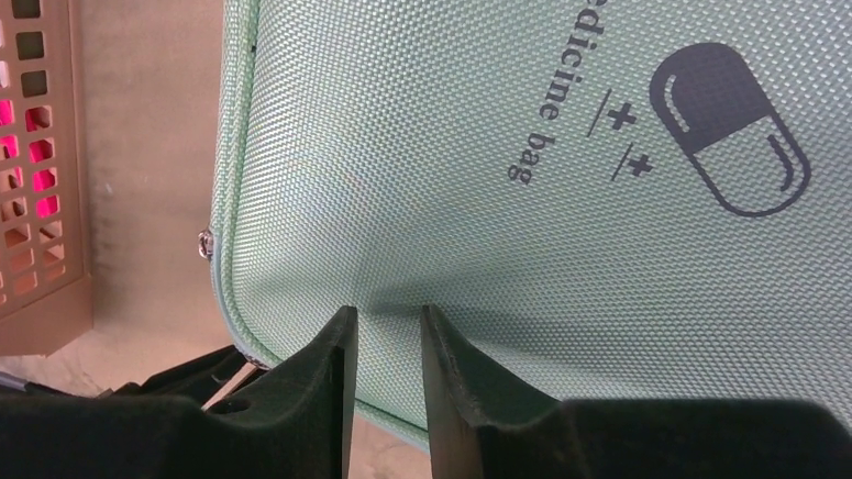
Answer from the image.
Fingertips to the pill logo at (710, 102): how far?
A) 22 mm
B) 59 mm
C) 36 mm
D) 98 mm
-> D)
